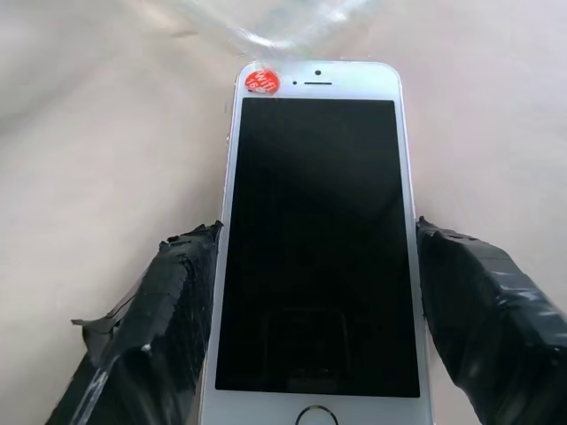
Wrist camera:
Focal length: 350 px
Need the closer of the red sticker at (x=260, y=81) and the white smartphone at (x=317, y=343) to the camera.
The white smartphone.
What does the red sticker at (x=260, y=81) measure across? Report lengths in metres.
0.011 metres.
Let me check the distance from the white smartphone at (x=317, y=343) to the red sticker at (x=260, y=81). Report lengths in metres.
0.085 metres.
